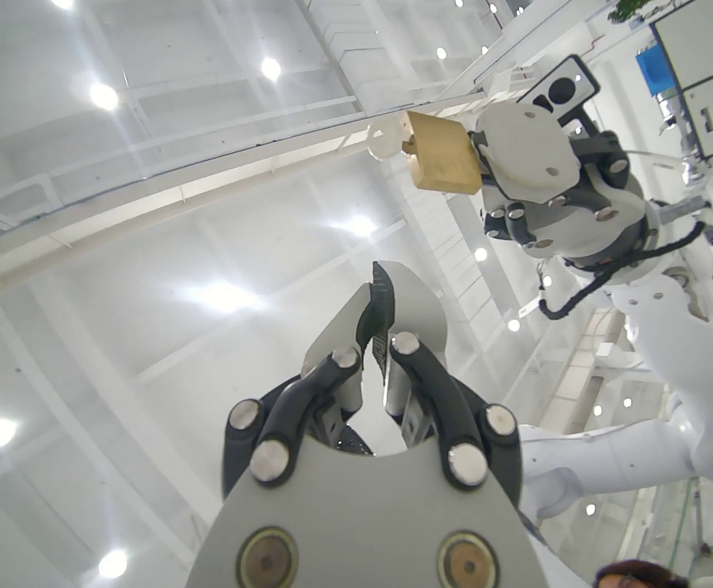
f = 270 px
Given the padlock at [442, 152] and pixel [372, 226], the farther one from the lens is pixel [372, 226].
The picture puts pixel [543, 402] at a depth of 4.22 m.
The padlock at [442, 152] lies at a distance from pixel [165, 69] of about 3.60 m.
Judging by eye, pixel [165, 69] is 2.41 m from the camera.
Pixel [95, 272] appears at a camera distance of 2.07 m.
